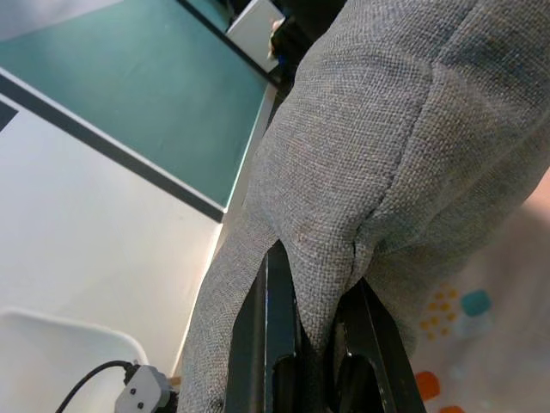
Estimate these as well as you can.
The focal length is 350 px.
> the depth at the spot at pixel (349, 171)? No need to be exact. Reply in plain English.
Around 72 mm.
> Straight-line distance, the spot at pixel (120, 148) to the spot at pixel (349, 171)? No need to be exact. Reply in plain English.
Straight line: 1590 mm.
> How far does the spot at pixel (120, 148) lie from the point of view of this shot? No need to be exact. Reply in plain English.
Depth: 1489 mm.
> What is the distance between the spot at pixel (322, 142) and the spot at pixel (234, 245), measured point to point? No need to be exact. Reply in plain English.
The distance is about 67 mm.
